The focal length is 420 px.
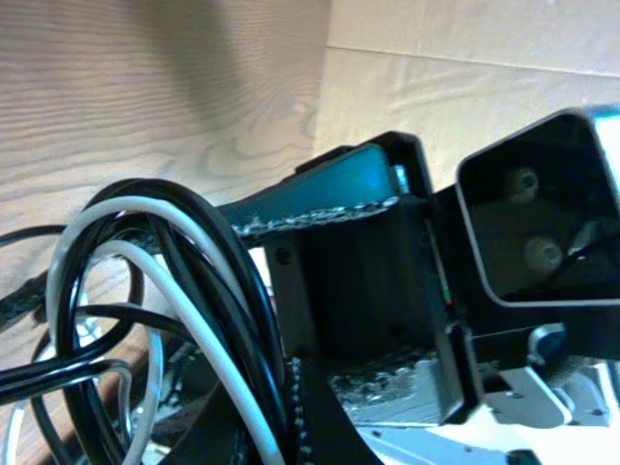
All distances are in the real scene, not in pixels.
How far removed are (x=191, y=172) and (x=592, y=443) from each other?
39.1 cm

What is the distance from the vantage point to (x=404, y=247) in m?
0.132

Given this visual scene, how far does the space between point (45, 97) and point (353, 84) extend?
2.291ft

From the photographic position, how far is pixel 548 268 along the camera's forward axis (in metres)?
0.103

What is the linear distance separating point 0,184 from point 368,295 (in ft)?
0.710

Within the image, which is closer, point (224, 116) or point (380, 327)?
point (380, 327)

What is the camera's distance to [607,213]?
0.292ft

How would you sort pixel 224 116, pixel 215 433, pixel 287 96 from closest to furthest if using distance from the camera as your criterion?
1. pixel 215 433
2. pixel 224 116
3. pixel 287 96

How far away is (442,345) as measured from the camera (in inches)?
5.18

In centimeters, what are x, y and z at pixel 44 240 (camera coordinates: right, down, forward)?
(-17.6, 0.6, 26.2)

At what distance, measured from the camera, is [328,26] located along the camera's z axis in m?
0.824

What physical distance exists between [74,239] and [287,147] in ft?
2.197

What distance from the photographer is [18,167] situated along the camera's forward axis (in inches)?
9.12

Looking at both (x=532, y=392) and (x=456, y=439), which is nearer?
(x=532, y=392)

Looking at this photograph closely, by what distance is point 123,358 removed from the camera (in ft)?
1.248

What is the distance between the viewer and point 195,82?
1.314 ft

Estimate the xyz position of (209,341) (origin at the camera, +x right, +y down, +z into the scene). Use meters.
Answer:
(-0.017, 0.018, 0.069)

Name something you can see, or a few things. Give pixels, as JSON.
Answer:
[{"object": "white cord", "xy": [149, 206]}]
